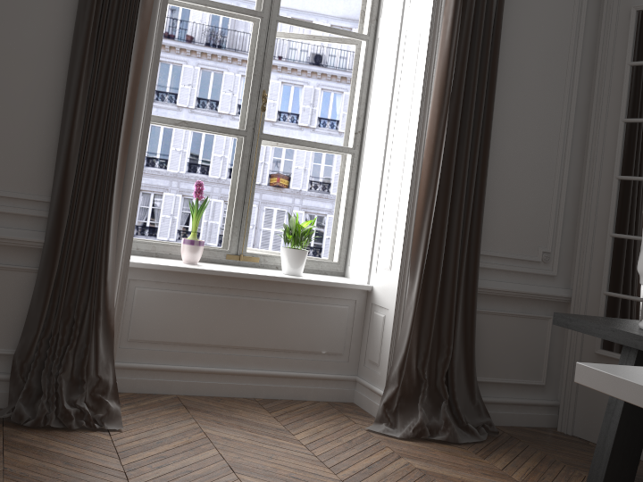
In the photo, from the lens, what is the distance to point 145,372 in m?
4.28

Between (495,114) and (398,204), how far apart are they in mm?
784

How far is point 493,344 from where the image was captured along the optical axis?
470cm

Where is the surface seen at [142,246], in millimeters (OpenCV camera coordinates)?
(-1028, 33, 4533)

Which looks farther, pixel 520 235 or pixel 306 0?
pixel 306 0

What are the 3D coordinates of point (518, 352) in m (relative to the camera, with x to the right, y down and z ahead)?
(1.15, 0.64, 4.77)

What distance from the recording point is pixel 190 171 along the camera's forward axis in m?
7.51

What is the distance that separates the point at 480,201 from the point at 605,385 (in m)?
2.19

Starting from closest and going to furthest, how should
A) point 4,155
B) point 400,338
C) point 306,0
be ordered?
point 4,155
point 400,338
point 306,0

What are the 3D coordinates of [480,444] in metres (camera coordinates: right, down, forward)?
(0.82, 1.05, 4.27)

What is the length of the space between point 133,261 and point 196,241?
411mm

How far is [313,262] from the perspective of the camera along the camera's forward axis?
4943 mm

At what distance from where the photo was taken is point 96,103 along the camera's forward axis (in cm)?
364

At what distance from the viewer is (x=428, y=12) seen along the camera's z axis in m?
4.41

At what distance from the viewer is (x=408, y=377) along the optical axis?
4.35m

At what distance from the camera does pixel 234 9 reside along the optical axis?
4.60 metres

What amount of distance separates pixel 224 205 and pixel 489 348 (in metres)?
3.65

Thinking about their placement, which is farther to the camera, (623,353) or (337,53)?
(337,53)

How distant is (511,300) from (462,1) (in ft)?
5.76

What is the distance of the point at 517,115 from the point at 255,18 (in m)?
1.70

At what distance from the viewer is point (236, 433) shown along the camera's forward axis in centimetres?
383

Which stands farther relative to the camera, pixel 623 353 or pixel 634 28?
pixel 634 28

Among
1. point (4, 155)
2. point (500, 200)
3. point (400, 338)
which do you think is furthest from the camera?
point (500, 200)
